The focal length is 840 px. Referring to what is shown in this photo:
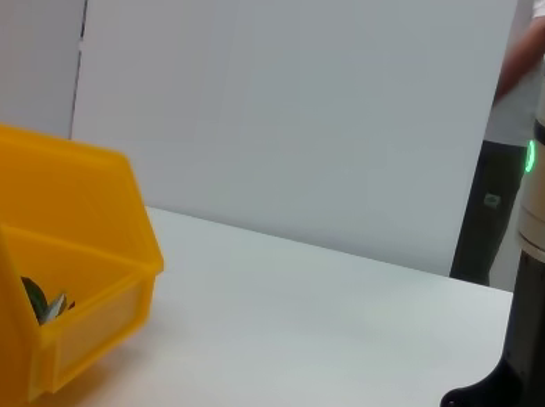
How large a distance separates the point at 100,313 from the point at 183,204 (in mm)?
418

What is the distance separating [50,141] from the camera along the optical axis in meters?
0.49

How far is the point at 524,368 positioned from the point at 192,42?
53.9 centimetres

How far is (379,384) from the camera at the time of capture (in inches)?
21.08

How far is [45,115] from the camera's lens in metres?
0.79

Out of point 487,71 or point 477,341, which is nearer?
point 477,341

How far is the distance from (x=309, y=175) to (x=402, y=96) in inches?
4.51

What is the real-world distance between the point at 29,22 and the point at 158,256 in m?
0.33

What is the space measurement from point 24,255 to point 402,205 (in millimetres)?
412

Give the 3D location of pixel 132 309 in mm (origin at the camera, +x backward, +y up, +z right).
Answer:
(-470, -60, -78)

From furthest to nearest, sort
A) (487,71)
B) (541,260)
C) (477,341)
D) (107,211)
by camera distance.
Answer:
1. (487,71)
2. (477,341)
3. (107,211)
4. (541,260)

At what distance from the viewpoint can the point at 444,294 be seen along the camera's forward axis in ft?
2.43

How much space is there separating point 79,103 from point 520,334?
23.04 inches

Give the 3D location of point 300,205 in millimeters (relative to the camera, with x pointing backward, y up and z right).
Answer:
(-824, -2, 27)

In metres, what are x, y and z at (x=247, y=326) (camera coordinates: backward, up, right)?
(-0.588, -0.086, -0.017)

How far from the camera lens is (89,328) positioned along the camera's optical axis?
0.42 meters

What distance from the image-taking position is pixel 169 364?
507 millimetres

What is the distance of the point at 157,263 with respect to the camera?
49.3 cm

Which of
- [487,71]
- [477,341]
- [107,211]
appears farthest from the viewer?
[487,71]

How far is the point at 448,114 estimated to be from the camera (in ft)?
2.58

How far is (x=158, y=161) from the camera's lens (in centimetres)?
83.7

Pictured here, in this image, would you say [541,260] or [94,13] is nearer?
[541,260]

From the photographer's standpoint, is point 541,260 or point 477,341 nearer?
point 541,260
